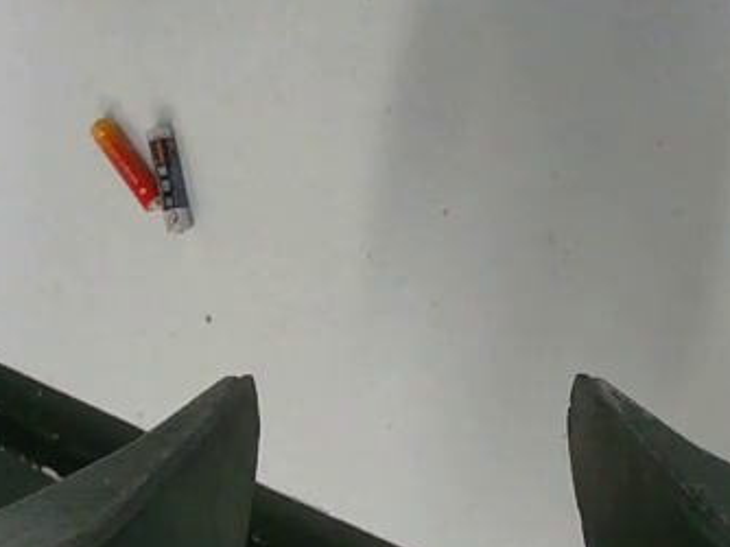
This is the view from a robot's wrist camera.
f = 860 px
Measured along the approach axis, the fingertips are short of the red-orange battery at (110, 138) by 19 cm.
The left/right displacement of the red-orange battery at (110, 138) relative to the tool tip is 13 cm left.
